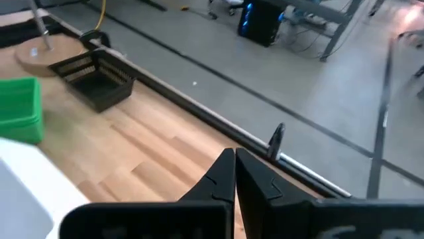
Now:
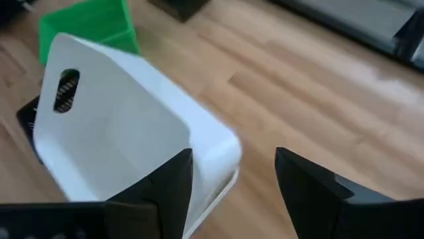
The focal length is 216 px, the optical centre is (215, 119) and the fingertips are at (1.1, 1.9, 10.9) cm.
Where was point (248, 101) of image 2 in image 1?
[148, 192]
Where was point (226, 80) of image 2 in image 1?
[129, 170]
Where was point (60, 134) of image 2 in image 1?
out of view
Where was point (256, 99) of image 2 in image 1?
[155, 190]
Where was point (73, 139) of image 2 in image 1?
out of view
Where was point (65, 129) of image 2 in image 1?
out of view
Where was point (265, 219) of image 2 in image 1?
out of view
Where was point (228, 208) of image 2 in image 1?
out of view
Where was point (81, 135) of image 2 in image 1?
out of view
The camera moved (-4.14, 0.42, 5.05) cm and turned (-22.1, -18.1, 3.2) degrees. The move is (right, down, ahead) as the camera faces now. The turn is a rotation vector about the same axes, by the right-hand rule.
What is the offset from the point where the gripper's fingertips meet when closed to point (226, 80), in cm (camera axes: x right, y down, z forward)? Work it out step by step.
Same point in image 1: (129, 170)
Lens distortion: small
Corrected for the turn = (129, 170) rotated by (22.1, 18.1, -3.2) degrees = (203, 87)
Parallax in x = 203 - 226 = -23 px
Pixels from centre = 203 - 215 = -12 px
Depth = (focal length × move right - pixels from centre × move ahead) / parallax = (216 × (-4.14) - (-12) × 5.05) / (-23) = (-894.24 - (-60.6)) / (-23) = -833.64 / (-23) = 36.2 cm
Right of the camera ≈ 1.7 cm
Down from the camera ≈ -6.6 cm
From the fingertips = (right, down, depth) - fingertips = (1.7, -6.6, 36.2) - (1.1, 1.9, 10.9) = (0.6, -8.5, 25.3) cm
Between the fingers? no
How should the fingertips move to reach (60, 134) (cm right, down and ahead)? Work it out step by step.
Same point in image 1: out of view, so can't triangulate
Estimated depth ≈ 24.1 cm
Right of the camera ≈ -17.6 cm
Down from the camera ≈ 1.7 cm
From the fingertips = (right, down, depth) - fingertips = (-17.6, 1.7, 24.1) - (1.1, 1.9, 10.9) = (-18.7, -0.2, 13.2) cm
Between the fingers? no
